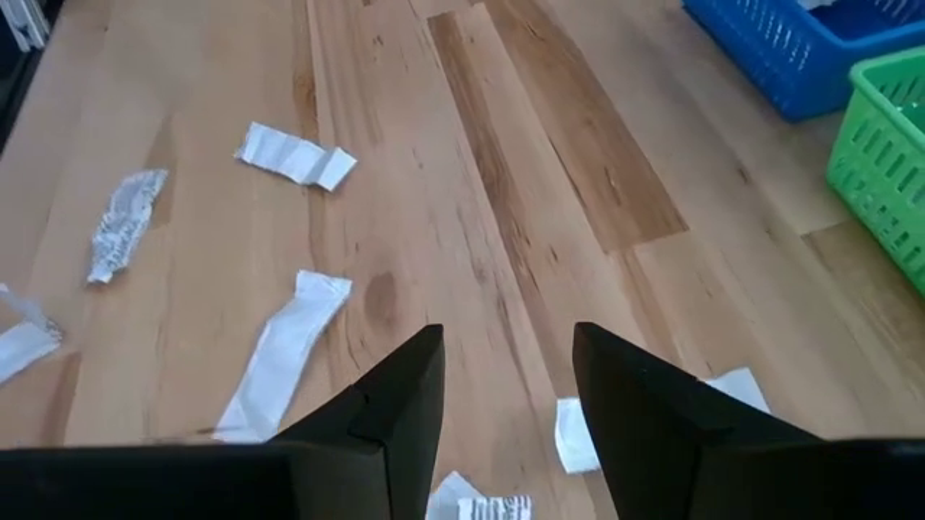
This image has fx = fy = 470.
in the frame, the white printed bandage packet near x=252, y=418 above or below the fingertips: below
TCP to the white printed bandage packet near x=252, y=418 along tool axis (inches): 3
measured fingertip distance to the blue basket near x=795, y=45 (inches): 9
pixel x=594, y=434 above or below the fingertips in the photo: below
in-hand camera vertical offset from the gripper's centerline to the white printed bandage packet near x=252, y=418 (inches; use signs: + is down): 3
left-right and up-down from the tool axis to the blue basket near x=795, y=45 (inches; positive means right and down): [6, -3]
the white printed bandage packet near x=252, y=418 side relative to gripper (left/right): left
